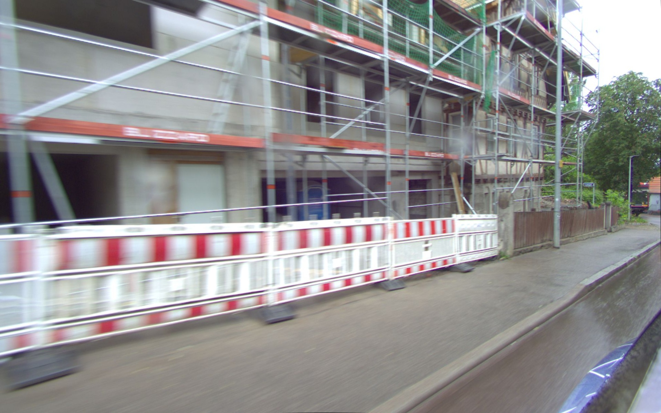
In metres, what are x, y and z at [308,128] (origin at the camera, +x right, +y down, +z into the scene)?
(-0.46, -1.83, 8.83)

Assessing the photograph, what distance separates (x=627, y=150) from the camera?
2746 cm

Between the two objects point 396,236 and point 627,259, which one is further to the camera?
point 627,259

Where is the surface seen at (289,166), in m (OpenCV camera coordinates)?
(-0.92, -0.87, 8.51)

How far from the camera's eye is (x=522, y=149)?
598 inches

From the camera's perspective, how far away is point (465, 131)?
12345 millimetres

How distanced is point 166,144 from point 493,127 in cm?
1118

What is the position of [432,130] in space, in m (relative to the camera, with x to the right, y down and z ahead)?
(3.93, -2.55, 12.59)

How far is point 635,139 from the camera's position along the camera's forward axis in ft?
95.2

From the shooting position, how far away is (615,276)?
275 inches

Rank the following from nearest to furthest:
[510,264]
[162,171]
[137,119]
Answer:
[137,119] < [162,171] < [510,264]

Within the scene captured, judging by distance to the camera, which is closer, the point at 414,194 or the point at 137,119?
the point at 137,119

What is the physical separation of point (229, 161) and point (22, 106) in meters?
3.36

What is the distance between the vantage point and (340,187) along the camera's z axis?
44.5 ft

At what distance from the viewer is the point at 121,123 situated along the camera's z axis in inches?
170

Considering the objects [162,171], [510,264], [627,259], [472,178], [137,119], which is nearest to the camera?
[137,119]

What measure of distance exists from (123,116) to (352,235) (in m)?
3.80

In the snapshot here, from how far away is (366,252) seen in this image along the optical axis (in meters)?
11.3

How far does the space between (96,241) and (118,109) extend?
2783mm

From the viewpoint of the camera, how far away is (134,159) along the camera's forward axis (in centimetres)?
600

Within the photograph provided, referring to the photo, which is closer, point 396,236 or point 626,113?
point 396,236

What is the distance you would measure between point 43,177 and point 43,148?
470 inches

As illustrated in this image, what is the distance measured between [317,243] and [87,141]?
11.0ft
